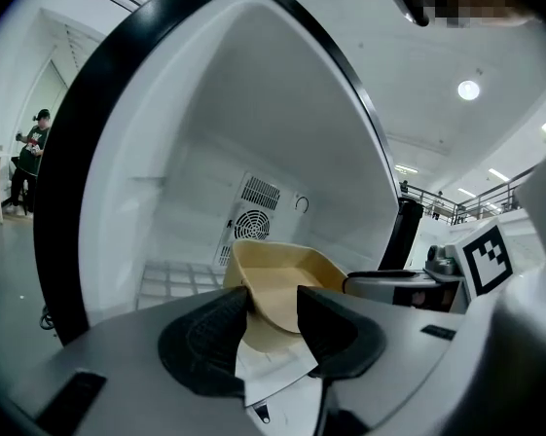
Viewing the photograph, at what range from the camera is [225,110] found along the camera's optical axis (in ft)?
0.447

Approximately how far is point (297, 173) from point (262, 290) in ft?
0.755

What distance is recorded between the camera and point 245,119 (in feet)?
0.486

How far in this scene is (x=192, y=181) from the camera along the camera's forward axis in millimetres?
218

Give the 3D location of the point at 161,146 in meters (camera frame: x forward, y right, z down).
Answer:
(0.064, -0.062, -0.039)

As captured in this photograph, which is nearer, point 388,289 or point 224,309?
point 224,309

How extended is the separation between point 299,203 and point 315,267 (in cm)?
20.7

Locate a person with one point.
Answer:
[25,158]

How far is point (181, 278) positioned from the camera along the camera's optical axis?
0.188 m

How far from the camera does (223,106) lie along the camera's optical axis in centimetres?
12.9

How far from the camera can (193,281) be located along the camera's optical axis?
0.194 m

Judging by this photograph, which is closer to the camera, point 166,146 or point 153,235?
point 166,146

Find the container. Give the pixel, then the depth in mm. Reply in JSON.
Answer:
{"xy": [283, 275], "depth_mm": 168}

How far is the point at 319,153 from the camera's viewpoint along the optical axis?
17.7 cm

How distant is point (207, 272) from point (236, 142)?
234 mm

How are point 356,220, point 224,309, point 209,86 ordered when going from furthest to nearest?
point 356,220 > point 209,86 > point 224,309

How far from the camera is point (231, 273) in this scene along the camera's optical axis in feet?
0.391

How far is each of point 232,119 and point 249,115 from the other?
0.100 feet

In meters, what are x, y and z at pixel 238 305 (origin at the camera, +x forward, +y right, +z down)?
(0.090, -0.023, 0.059)
